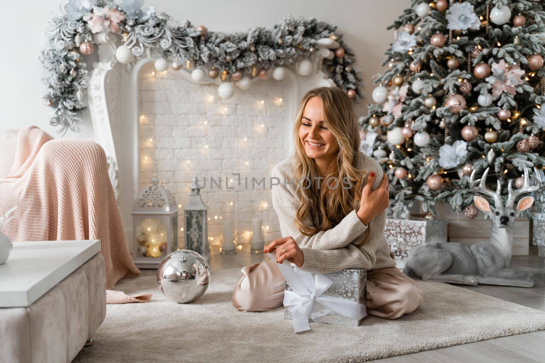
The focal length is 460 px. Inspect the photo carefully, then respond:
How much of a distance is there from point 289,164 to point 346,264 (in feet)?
1.58

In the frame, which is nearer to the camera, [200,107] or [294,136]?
[294,136]

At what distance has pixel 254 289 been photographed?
1953 millimetres

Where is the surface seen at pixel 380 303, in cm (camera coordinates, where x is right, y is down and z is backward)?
(43, 48, -183)

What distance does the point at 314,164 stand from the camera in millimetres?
1891

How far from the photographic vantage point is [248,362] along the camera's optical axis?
140 cm

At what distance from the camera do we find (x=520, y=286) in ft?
7.86

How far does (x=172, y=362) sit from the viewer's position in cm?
139

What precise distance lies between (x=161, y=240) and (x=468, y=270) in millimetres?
1823

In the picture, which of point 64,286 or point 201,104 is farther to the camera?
point 201,104

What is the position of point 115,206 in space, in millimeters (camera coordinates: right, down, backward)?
(-861, 138, -2535)

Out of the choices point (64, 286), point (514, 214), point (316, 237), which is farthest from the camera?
point (514, 214)

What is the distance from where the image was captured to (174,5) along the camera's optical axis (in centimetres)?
337

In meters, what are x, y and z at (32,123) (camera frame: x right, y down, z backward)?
(-1.63, -0.40, -3.14)

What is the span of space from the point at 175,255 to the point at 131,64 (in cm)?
182

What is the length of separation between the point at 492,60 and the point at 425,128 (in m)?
0.57

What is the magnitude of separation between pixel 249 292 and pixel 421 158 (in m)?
1.65

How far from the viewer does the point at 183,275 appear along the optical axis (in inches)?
79.4

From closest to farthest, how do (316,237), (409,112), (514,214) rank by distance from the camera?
(316,237) → (514,214) → (409,112)

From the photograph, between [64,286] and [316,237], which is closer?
[64,286]

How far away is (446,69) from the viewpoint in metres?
3.12

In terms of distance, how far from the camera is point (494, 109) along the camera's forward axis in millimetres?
2809

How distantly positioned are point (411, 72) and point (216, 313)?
2.18m
